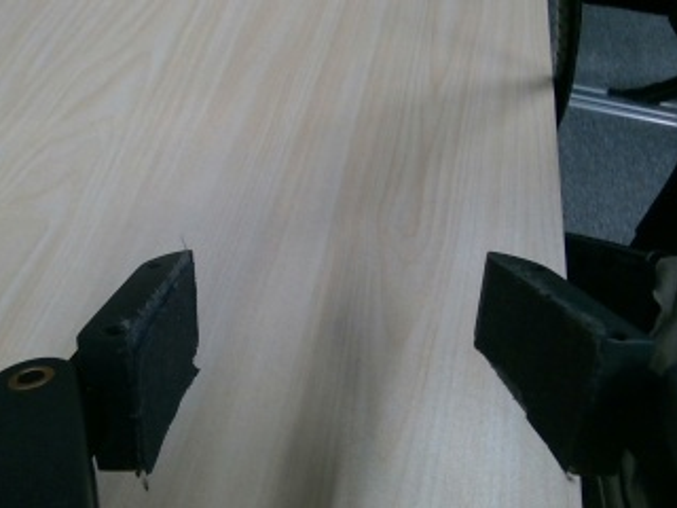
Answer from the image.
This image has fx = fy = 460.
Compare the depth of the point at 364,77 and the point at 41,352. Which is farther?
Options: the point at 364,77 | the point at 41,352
the point at 364,77
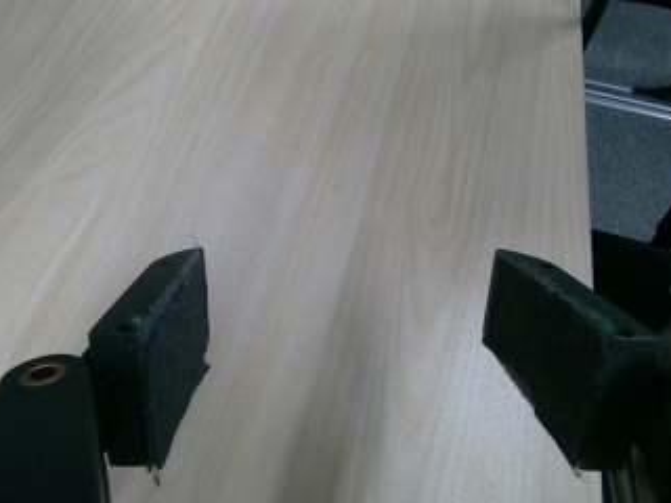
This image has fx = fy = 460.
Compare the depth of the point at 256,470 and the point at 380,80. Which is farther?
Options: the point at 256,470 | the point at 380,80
the point at 380,80
